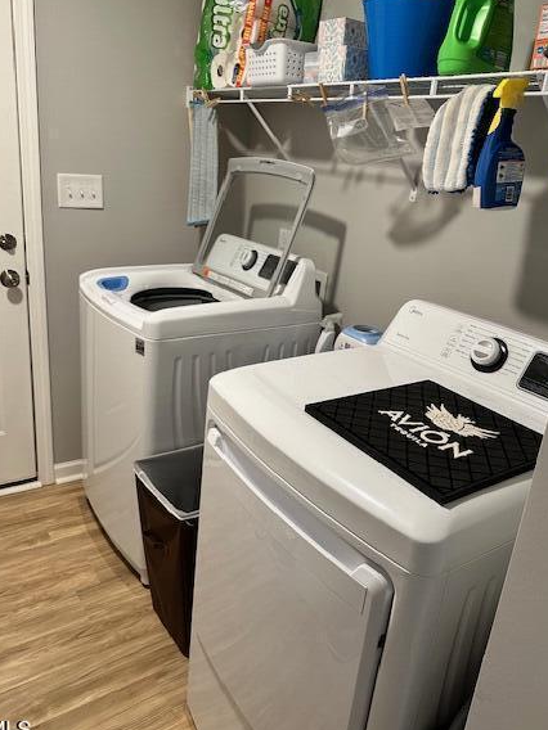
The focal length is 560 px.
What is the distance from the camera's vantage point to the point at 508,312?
5.01 ft

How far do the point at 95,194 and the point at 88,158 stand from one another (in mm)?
139

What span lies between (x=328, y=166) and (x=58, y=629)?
1.83m

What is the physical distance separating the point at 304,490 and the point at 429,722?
0.42 meters

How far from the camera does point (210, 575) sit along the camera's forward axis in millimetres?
1311

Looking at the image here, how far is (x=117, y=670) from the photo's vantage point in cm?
168

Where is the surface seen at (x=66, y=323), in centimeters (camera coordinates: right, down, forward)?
(-87, -18, 235)

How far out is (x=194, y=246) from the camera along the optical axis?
2595 millimetres

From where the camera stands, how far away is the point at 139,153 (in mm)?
2321

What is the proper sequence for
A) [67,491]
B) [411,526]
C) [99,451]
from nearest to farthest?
[411,526] < [99,451] < [67,491]

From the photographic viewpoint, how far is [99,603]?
1.91m

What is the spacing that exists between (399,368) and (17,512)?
5.72 feet

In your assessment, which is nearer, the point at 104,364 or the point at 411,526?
the point at 411,526

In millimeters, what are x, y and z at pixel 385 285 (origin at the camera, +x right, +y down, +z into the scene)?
(380, -271, 1913)

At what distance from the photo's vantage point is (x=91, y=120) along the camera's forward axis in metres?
2.19

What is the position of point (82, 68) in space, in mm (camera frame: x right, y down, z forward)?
(-725, -1126, 2112)

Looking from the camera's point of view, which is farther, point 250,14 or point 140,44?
point 140,44

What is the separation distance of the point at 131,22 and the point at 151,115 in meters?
0.33

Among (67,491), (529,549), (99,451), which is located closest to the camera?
(529,549)

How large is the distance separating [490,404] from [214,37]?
5.66ft

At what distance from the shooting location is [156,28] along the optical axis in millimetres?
2207

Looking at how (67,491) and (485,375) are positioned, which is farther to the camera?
(67,491)

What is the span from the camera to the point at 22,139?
208 centimetres
